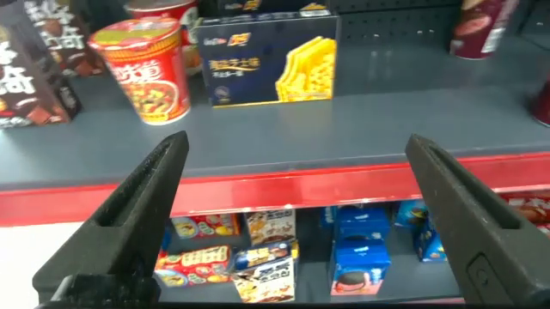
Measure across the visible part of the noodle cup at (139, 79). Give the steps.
True size ≈ 12.0 cm
Opposite edges: (132, 19), (145, 122)
Size in the image = √((145 − 132)² + (122 − 19)²) = 104 px
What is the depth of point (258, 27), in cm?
30.2
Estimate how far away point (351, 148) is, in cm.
27.8
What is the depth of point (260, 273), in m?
0.486
